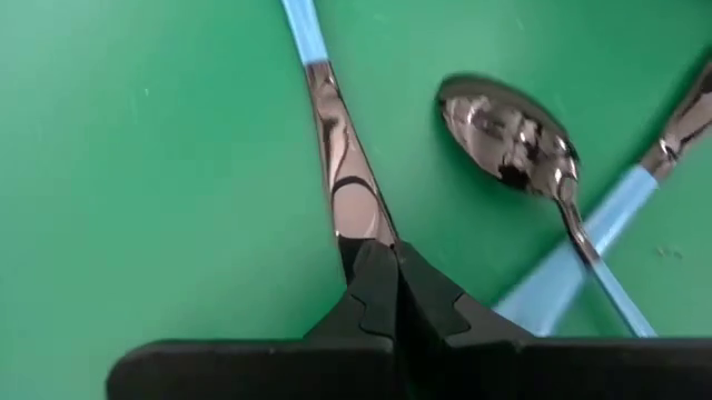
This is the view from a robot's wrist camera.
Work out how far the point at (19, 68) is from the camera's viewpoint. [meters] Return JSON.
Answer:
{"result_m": 0.087}
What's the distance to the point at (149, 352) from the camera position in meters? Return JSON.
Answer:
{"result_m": 0.035}
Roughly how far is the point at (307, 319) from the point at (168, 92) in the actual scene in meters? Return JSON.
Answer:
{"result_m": 0.066}
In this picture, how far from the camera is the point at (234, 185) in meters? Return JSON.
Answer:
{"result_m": 0.089}
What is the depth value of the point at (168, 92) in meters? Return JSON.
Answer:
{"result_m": 0.089}
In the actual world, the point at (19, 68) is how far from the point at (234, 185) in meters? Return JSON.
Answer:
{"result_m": 0.059}
